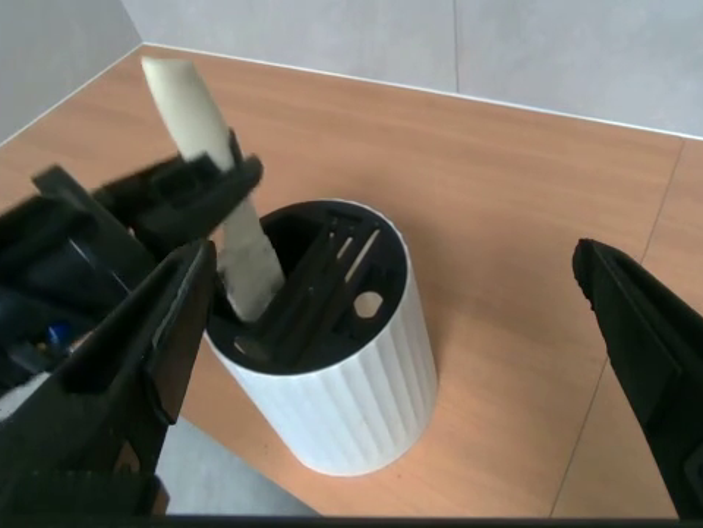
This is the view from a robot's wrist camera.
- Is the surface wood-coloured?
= Yes, it's light brown.
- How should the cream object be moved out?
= Grip it firmly and lift it along its length until it clears the rim.
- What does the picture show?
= Black gripper parts surround a white ribbed holder with a black top on a wood-look surface, with a pale cream object held upright at the holder's opening.
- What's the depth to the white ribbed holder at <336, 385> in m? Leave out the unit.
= 0.303
